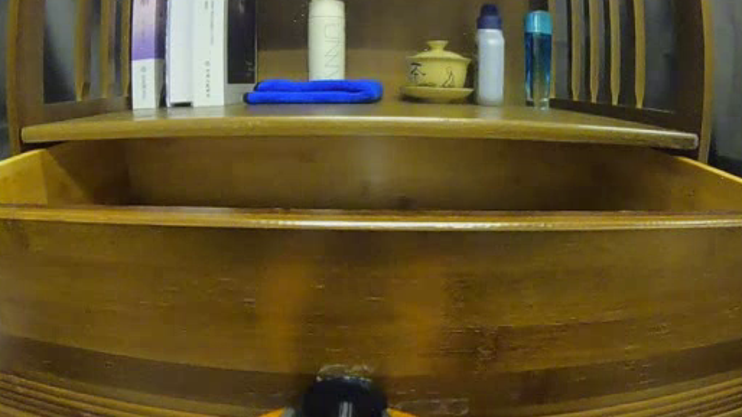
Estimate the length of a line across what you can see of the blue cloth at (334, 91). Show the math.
Physical size: about 14.3 cm
Edges: (250, 91), (381, 91)
Size in the image = 381 - 250 = 131 px
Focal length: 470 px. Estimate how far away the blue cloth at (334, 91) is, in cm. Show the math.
Distance from the camera = focal length * physical size / size in the image = 470 * 14.3 / 131 = 51.3 cm
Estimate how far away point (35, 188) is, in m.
0.288
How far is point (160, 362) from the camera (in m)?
0.150
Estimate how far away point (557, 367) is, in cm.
14.4
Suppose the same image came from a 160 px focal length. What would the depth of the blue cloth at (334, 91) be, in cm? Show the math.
Distance from the camera = focal length * physical size / size in the image = 160 * 14.3 / 131 = 17.5 cm
